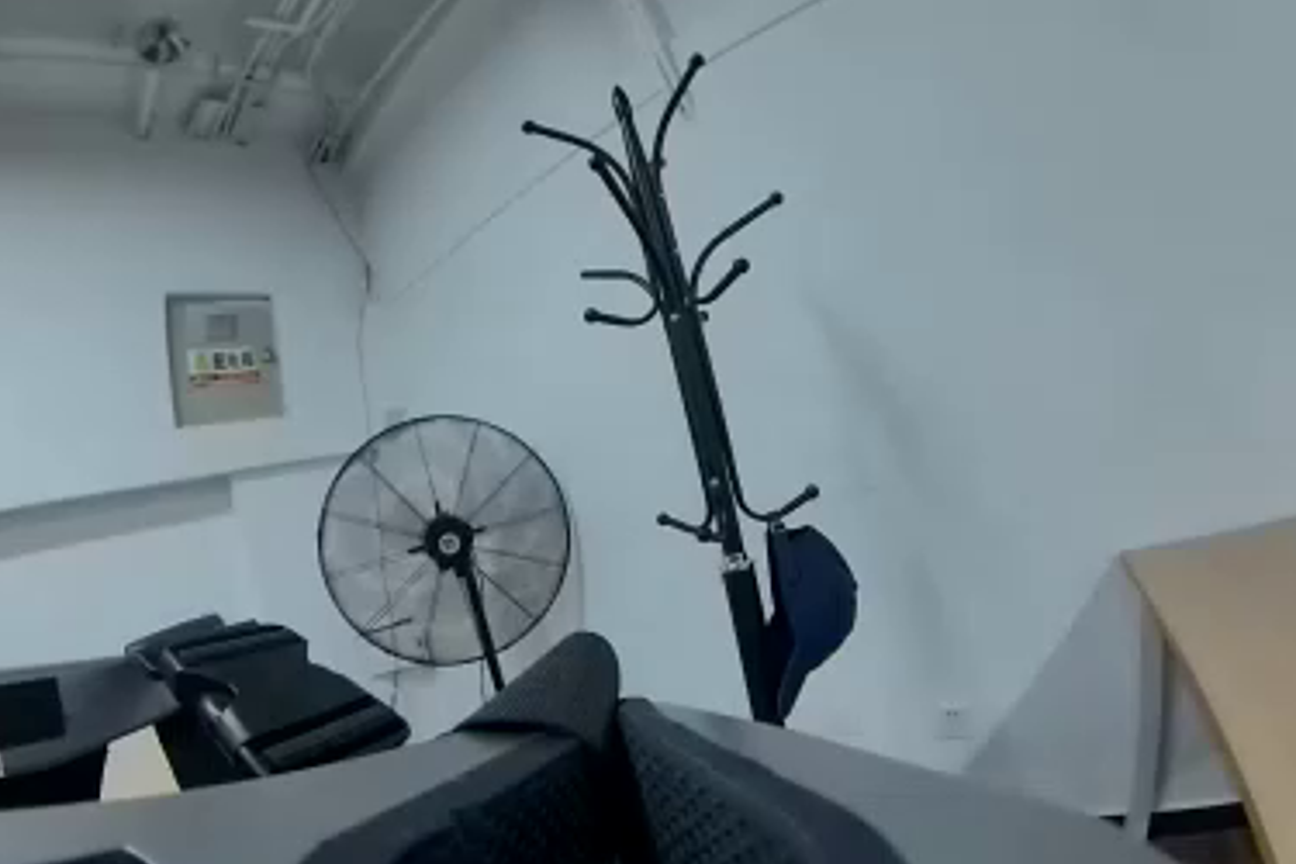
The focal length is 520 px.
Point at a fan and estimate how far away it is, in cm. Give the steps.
Location: (444, 527)
Edges: (332, 484), (554, 596)
Size in the image = sqrt((554 - 332)^2 + (596 - 484)^2) = 249 px
True size ≈ 82.6 cm
Distance = focal length * true size / size in the image = 520 * 82.6 / 249 = 172.5 cm
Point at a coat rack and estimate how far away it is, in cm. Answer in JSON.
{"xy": [637, 184], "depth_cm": 79.2}
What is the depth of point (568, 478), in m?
1.768
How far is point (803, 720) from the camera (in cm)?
132.6
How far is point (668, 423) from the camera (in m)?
1.500
